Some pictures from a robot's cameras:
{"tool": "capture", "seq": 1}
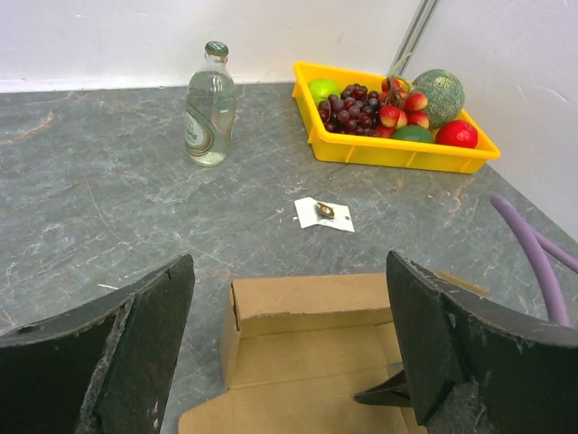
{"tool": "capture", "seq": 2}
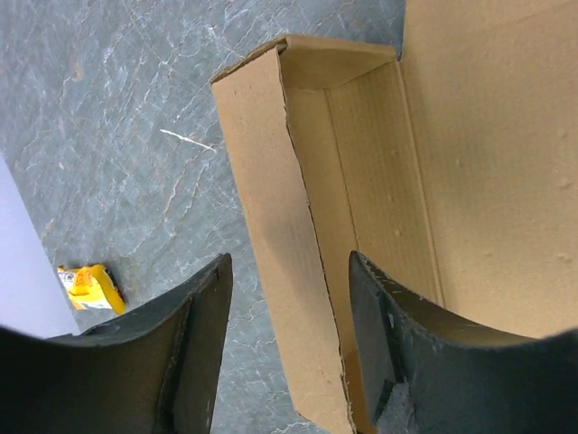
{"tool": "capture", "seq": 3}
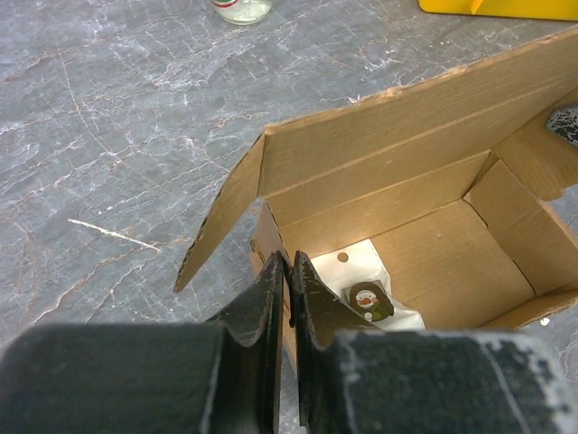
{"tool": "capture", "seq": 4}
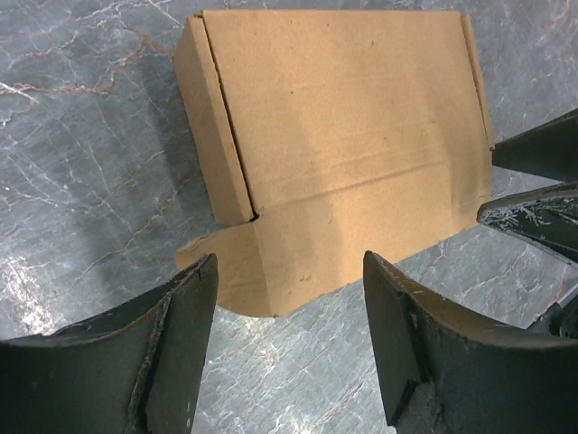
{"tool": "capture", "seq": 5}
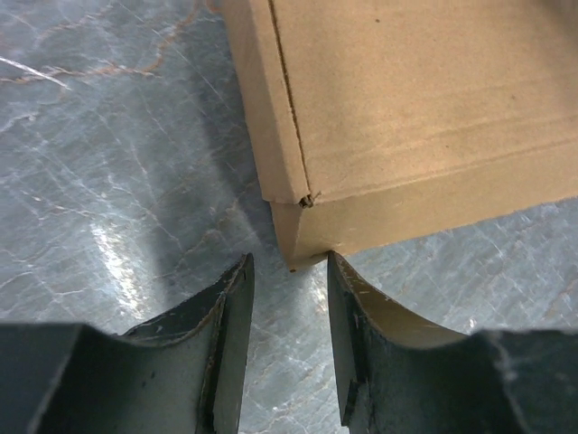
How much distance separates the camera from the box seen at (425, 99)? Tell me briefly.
11.5 centimeters from the camera.
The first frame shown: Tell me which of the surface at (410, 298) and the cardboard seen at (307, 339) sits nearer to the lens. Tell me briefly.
Closer: the surface at (410, 298)
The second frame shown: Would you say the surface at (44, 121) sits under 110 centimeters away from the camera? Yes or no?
Yes.
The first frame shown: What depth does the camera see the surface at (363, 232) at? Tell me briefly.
51.7 centimeters.
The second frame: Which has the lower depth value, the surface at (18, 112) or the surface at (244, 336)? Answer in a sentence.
The surface at (244, 336) is closer to the camera.
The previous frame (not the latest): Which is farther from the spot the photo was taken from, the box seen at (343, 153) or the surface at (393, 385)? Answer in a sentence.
I'd go with the box seen at (343, 153).
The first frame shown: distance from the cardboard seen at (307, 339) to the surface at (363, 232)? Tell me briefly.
Close to 19.4 centimeters.
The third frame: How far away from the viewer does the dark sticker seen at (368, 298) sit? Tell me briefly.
Estimated at 23.0 centimeters.
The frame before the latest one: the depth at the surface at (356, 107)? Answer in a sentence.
I'd estimate 18.4 centimeters.
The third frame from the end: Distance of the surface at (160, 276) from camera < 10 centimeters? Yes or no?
No.
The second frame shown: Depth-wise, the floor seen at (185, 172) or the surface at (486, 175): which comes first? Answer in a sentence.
The surface at (486, 175) is the nearer one.
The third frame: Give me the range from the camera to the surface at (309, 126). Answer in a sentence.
That's 11.3 centimeters.
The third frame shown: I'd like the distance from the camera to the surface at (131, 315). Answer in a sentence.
It's roughly 22.5 centimeters from the lens.
